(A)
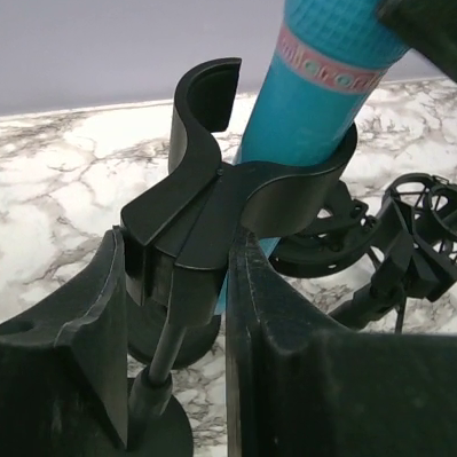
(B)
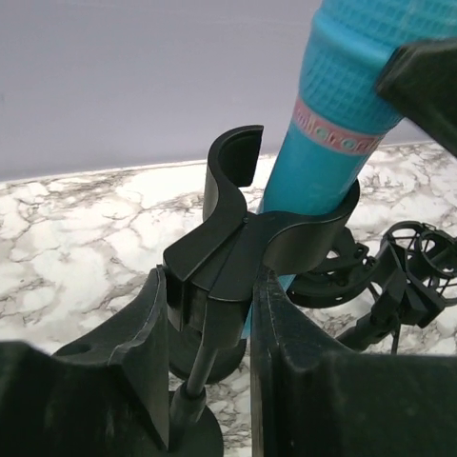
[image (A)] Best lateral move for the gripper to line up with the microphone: right.
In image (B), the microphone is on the right.
